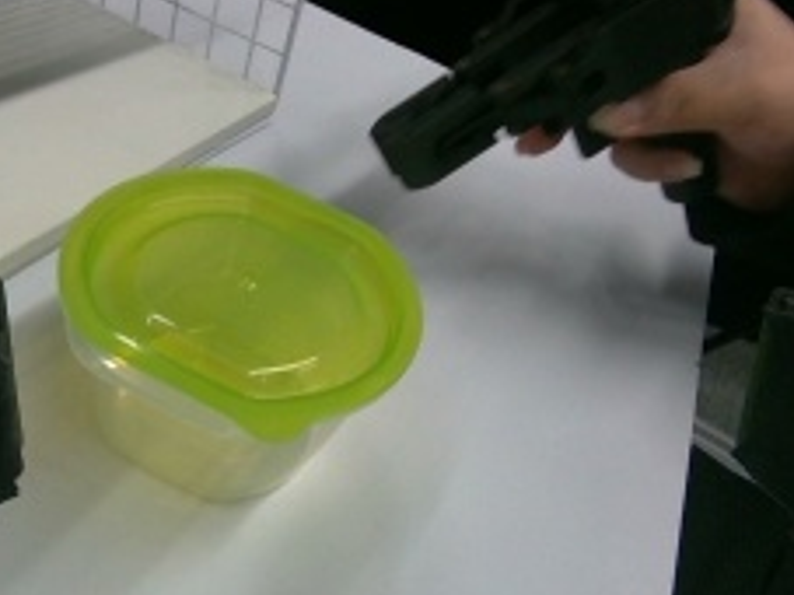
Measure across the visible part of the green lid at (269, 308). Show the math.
True size ≈ 10.1 cm
Opposite edges: (79, 213), (398, 373)
Size in pixels = √((398 − 79)² + (373 − 213)²) = 357 px
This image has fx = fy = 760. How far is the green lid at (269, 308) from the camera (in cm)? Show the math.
Distance = focal length × true size ÷ size in pixels = 760 × 10.1 ÷ 357 = 21.5 cm
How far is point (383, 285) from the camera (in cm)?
23.8
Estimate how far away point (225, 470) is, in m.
0.22
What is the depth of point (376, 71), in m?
0.52
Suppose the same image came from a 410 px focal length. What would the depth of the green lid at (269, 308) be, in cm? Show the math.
Distance = focal length × true size ÷ size in pixels = 410 × 10.1 ÷ 357 = 11.6 cm
